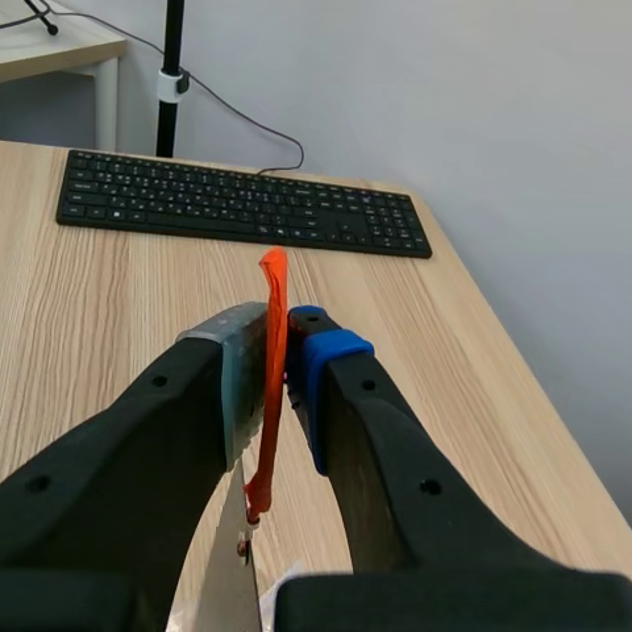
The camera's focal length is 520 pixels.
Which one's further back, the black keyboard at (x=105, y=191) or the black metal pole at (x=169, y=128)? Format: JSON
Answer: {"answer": "black metal pole"}
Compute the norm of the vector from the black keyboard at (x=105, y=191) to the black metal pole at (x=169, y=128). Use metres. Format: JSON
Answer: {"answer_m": 0.162}
